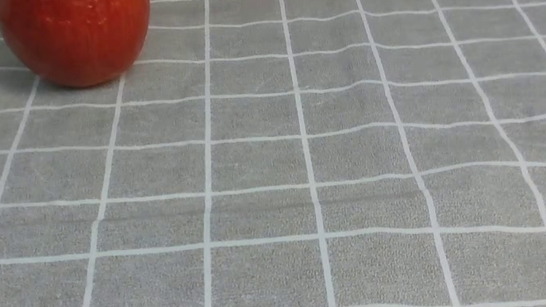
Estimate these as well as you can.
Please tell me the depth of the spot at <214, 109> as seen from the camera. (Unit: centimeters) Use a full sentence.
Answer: The spot at <214, 109> appears at a camera distance of 38.2 centimeters.
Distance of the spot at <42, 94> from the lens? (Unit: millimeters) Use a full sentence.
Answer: Looking through the camera, the spot at <42, 94> is about 398 millimeters away.
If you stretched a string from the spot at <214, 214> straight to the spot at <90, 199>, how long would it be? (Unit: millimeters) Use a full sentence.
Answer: distance from the spot at <214, 214> to the spot at <90, 199> is roughly 59 millimeters
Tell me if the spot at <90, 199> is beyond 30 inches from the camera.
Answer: Nope.
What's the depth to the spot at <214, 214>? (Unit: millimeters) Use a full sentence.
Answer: Along the camera's viewing axis, the spot at <214, 214> is 317 millimeters out.
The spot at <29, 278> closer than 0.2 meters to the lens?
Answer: Nope.
